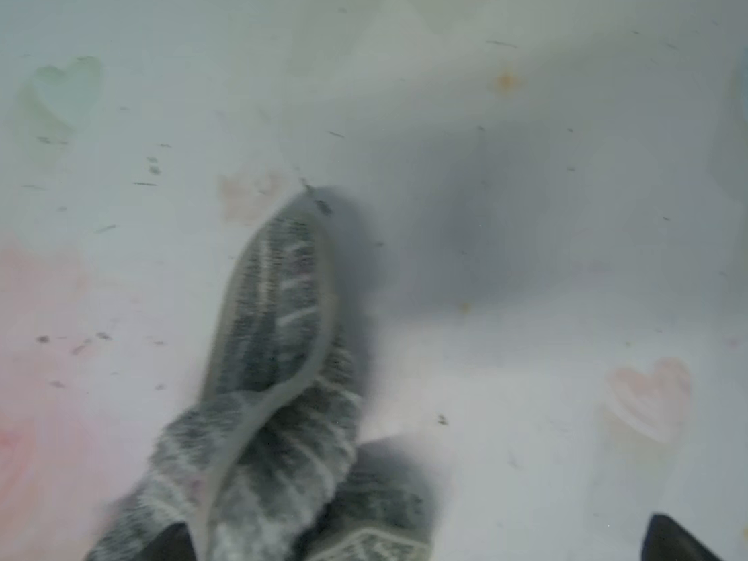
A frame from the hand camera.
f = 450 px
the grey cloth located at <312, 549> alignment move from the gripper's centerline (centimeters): left by 3.1; down by 6.2
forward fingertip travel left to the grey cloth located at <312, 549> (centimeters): 3.8
